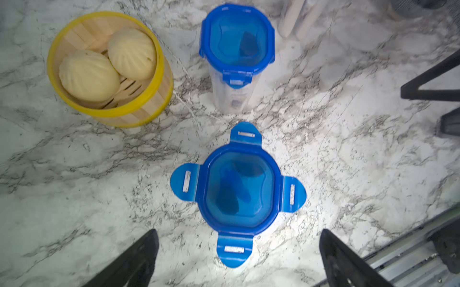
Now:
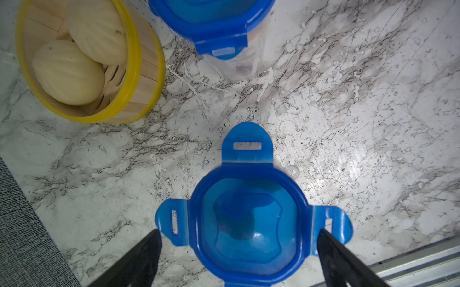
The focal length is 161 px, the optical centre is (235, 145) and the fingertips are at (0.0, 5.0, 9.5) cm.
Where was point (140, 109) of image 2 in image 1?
[143, 118]
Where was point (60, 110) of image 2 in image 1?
[70, 99]
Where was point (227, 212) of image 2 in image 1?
[228, 176]
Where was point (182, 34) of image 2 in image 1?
[215, 66]
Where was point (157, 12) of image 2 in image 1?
[203, 53]
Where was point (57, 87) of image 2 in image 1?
[78, 82]
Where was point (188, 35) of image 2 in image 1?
[219, 68]
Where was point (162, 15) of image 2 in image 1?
[206, 53]
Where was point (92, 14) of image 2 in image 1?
[135, 43]
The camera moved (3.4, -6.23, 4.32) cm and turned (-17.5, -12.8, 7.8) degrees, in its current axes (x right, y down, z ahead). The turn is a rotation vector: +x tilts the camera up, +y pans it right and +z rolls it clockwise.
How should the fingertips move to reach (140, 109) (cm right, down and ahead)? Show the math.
In image 1: (143, 118)
Lens distortion: small
Corrected for the turn = (143, 118) rotated by (17.5, 12.8, -7.8) degrees = (174, 79)
Shift in x = 174 - 140 = 34 px
Pixels from centre = 174 - 235 = -61 px
Depth = (focal length * move right - pixels from centre * move ahead) / shift = (161 * 3.4 - (-61) * 4.32) / 34 = (547.4 - (-263.52)) / 34 = 810.92 / 34 = 23.9 cm
Right of the camera ~ -14.1 cm
Down from the camera ~ -5.1 cm
Offset = (right, down, depth) - fingertips = (-14.1, -5.1, 23.9) - (0.0, 5.0, 9.5) = (-14.1, -10.1, 14.4) cm
Is that point where the fingertips would close? no
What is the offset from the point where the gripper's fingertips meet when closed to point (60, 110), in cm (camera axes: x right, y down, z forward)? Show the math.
In image 1: (70, 99)
Lens distortion: small
Corrected for the turn = (70, 99) rotated by (17.5, 12.8, -7.8) degrees = (111, 74)
Shift in x = 111 - 60 = 51 px
Pixels from centre = 111 - 235 = -124 px
Depth = (focal length * move right - pixels from centre * move ahead) / shift = (161 * 3.4 - (-124) * 4.32) / 51 = (547.4 - (-535.68)) / 51 = 1083.08 / 51 = 21.2 cm
Right of the camera ~ -23.2 cm
Down from the camera ~ -4.4 cm
Offset = (right, down, depth) - fingertips = (-23.2, -4.4, 21.2) - (0.0, 5.0, 9.5) = (-23.2, -9.4, 11.7) cm
Is that point where the fingertips would close? no
